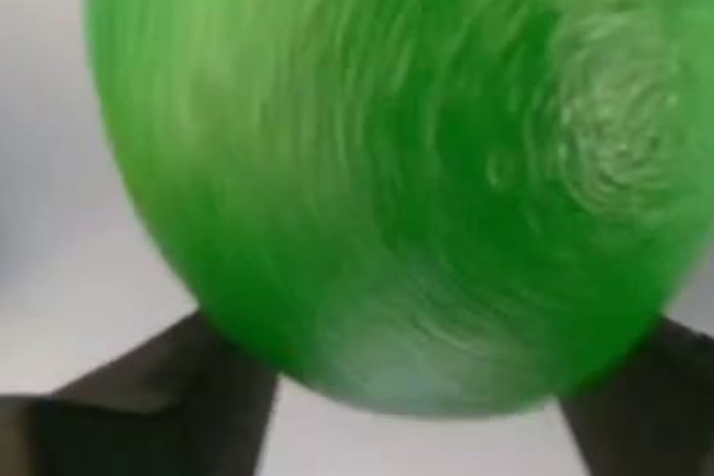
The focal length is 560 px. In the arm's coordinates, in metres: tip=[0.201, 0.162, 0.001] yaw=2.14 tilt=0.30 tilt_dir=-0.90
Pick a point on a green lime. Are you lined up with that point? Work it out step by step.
Green lime: pixel (422, 134)
Going straight down, the gripper lands at: (409, 277)
Error right in the image ≈ 0.008 m
Error up in the image ≈ 0.041 m
Image right, in the arm's axes = (cos(yaw), sin(yaw)) = (cos(2.14), sin(2.14)) = (-0.539, 0.842)
Image up, in the arm's axes = (-sin(yaw), cos(yaw)) = (-0.842, -0.539)
Move = error right · image right + error up · image up = 0.008 · (-0.539, 0.842) + 0.041 · (-0.842, -0.539) = (-0.039, -0.015) m
Target = tip + move = (0.201, 0.162) + (-0.039, -0.015) = (0.162, 0.147) m
Distance to move = √((-0.039)² + (-0.015)²) = 0.042 m
Lined up (within 0.02 m)? 0.042 ≥ 0.02, so no
